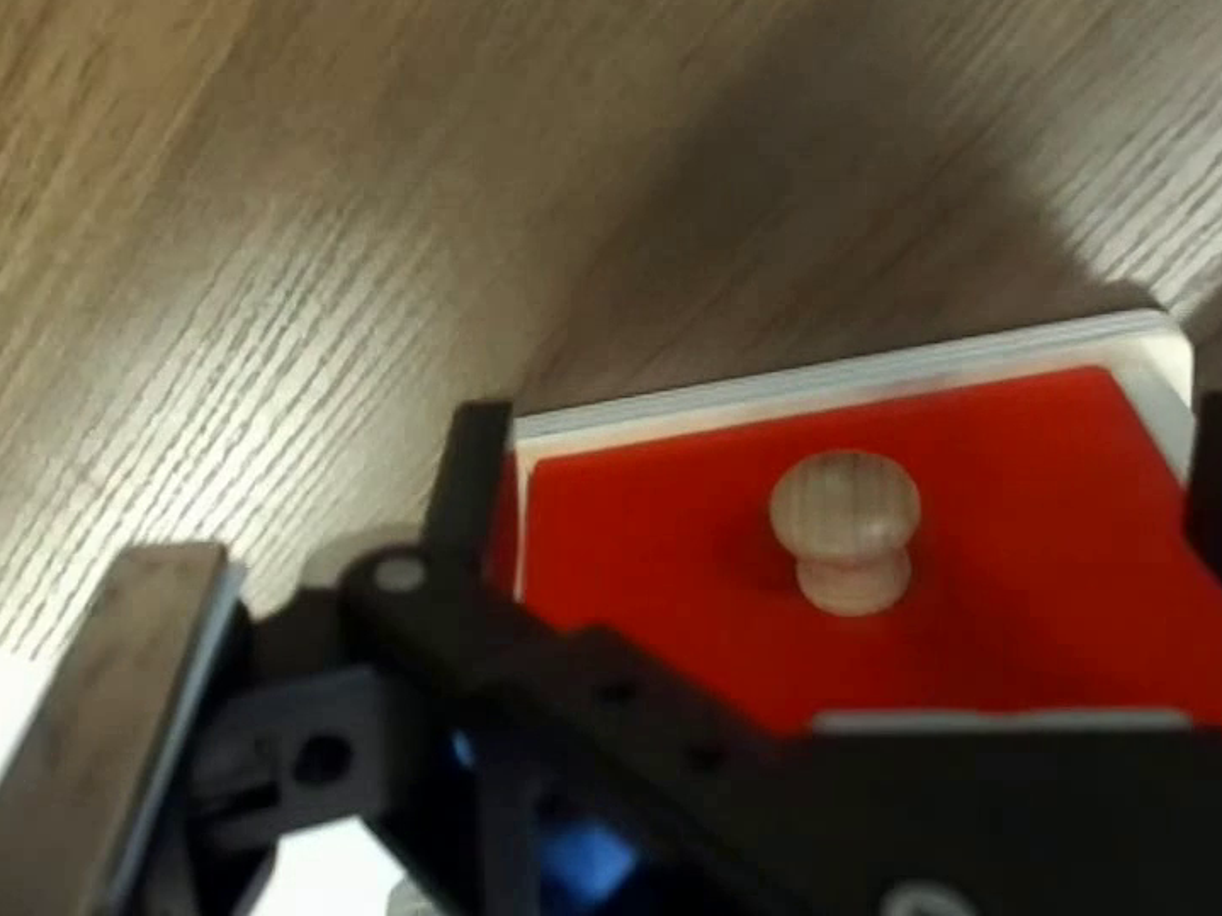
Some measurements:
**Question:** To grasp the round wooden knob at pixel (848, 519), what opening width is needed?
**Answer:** Probably around 23 millimetres.

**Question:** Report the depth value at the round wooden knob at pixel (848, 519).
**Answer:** It's roughly 202 millimetres from the lens.

